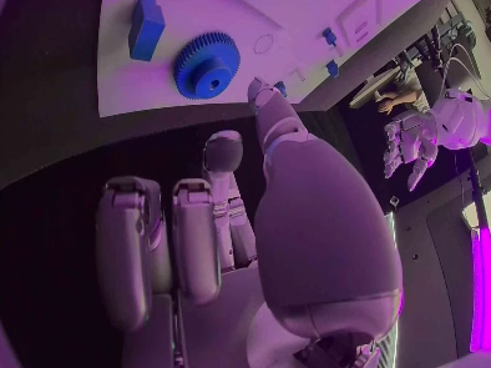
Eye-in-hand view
**More than 7.3 centimeters wide: is that true of the gear? Answer yes or no.**
no

**depth from camera for the gear
Report lengths in centimeters. Number only.**
12.0

